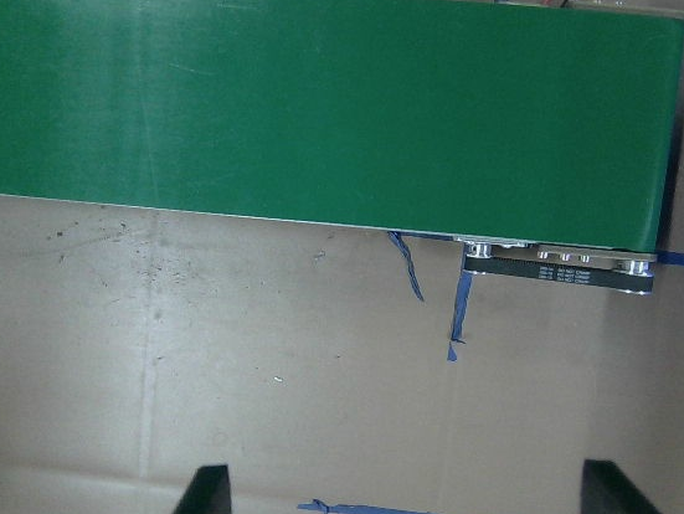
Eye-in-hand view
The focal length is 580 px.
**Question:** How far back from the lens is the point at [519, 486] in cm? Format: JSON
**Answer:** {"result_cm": 47.1}

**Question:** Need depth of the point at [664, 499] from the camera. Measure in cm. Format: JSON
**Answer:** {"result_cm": 46.3}

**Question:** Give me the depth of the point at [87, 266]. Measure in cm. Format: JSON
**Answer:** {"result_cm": 47.8}

